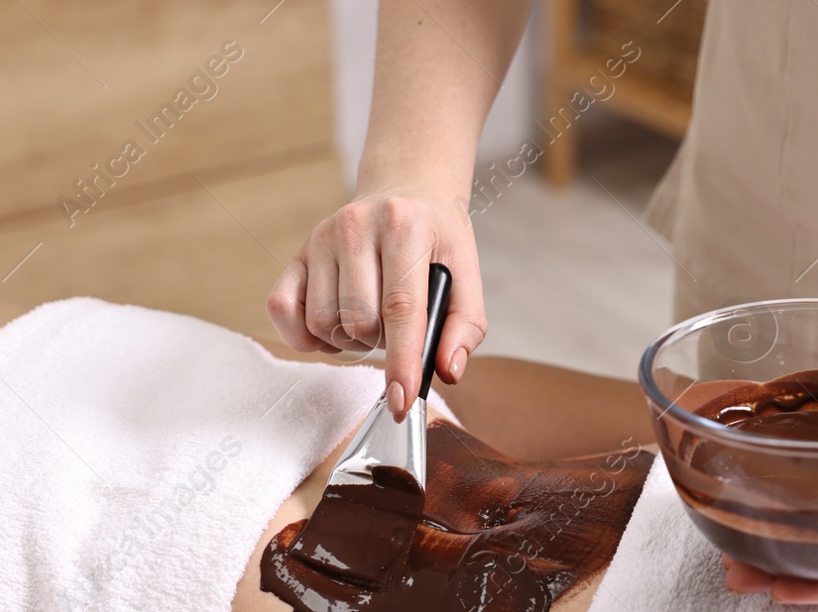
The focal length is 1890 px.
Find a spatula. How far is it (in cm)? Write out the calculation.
Pixel: (377, 477)
Edge pixels: (342, 578), (450, 274)
Span in pixels = √((450 - 342)² + (578 - 274)²) = 323 px
Actual span ≈ 16.9 cm
Distance = focal length × actual span / span in pixels = 1890 × 16.9 / 323 = 98.9 cm
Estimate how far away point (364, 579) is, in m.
0.945
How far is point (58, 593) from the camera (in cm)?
95.3
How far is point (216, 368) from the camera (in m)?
1.078
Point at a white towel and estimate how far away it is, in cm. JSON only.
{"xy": [57, 557], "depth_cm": 96.3}
